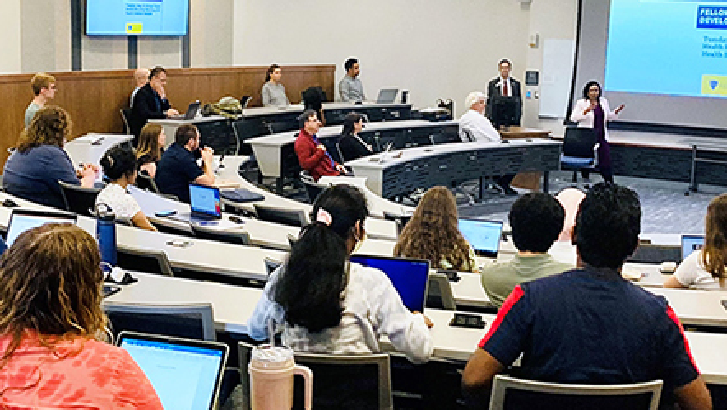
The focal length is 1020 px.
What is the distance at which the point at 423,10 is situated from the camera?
49.6ft

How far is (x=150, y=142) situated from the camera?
7492mm

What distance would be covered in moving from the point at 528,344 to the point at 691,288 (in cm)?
214

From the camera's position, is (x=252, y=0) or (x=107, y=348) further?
(x=252, y=0)

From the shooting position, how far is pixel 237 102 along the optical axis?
1270cm

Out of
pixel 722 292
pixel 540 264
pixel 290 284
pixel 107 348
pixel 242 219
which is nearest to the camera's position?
pixel 107 348

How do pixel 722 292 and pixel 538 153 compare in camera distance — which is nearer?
pixel 722 292

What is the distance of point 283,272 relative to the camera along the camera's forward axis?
3130 millimetres

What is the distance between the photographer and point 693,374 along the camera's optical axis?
2.80 m

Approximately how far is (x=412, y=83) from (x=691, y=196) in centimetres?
488

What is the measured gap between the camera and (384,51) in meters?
15.4

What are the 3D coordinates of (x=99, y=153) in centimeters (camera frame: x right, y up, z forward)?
(-243, 47, 959)

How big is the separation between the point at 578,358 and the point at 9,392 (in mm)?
1487

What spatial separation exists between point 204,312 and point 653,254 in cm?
434

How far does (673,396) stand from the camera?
284 cm

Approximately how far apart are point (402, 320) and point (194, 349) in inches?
31.3

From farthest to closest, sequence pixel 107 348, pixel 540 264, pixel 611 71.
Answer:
pixel 611 71 → pixel 540 264 → pixel 107 348

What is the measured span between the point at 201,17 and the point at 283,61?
149 cm

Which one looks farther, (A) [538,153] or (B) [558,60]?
(B) [558,60]

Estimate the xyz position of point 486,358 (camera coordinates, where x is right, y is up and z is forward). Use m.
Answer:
(0.35, -0.44, 2.89)

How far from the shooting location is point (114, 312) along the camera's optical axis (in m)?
3.49

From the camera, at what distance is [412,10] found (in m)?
15.1

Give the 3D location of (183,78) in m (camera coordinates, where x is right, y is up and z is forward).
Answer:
(-2.27, 1.59, 13.09)
